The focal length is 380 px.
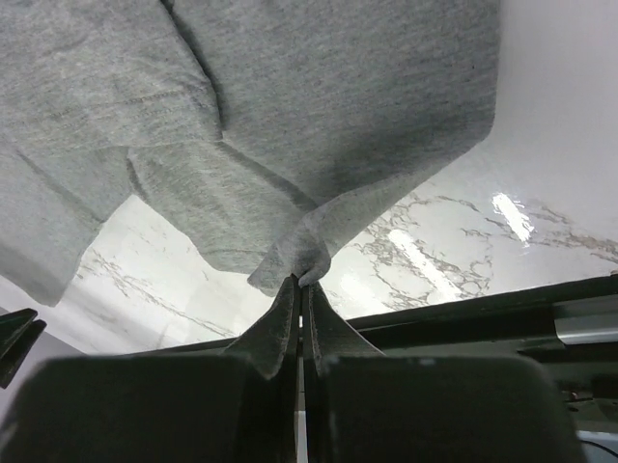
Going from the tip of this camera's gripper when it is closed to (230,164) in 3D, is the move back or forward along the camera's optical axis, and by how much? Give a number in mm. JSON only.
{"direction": "forward", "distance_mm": 32}

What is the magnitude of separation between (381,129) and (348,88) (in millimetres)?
19

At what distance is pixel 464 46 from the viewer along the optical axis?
4.27 inches

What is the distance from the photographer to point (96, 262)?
346mm

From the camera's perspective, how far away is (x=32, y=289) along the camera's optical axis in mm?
479

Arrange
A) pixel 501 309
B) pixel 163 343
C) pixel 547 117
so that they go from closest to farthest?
pixel 547 117 → pixel 501 309 → pixel 163 343

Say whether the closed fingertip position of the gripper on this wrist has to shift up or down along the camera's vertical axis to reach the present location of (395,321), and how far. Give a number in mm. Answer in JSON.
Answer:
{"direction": "down", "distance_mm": 37}

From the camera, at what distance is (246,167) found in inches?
6.99

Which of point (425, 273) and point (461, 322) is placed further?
point (461, 322)

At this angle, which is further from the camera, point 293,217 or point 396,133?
point 293,217

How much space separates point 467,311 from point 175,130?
0.18m

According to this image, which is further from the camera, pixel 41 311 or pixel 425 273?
pixel 41 311

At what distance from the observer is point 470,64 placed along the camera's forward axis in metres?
0.11

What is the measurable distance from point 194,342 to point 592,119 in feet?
1.36

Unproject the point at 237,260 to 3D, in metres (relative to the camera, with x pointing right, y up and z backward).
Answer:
(-0.045, -0.018, -0.243)

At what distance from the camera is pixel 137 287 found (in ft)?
1.17

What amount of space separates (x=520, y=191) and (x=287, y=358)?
4.52 inches

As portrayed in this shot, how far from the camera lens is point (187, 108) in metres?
0.16

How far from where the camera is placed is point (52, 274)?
1.339ft

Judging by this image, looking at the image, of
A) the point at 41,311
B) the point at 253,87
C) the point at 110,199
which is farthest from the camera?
the point at 41,311

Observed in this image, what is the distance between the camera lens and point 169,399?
32 millimetres

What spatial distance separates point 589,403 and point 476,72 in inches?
8.61

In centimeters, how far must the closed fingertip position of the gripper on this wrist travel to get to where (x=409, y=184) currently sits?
5.9

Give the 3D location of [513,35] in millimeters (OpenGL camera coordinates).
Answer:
(57, 55, -104)

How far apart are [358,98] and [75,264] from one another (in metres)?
0.34

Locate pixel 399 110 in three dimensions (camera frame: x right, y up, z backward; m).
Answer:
(0.032, 0.042, -0.129)

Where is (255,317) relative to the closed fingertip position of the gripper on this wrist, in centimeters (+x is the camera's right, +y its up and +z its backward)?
(-4.1, -5.0, -16.6)
